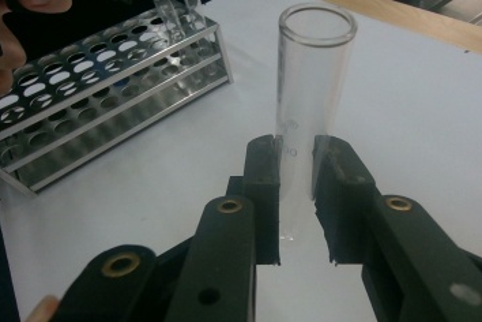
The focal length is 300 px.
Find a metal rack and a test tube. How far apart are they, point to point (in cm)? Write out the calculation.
Metal rack: pixel (97, 89), depth ≈ 26.6 cm
Test tube: pixel (317, 26), depth ≈ 7.1 cm
Difference in the image plane ≈ 17.4 cm
Depth difference = 26.6 - 7.1 = 19.5 cm
Total distance = sqrt(difference in the image plane^2 + depth difference^2) = sqrt(17.4^2 + 19.5^2) = 26.1 cm
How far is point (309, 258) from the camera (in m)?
0.216
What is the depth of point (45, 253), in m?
0.244
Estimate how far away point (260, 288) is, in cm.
20.7
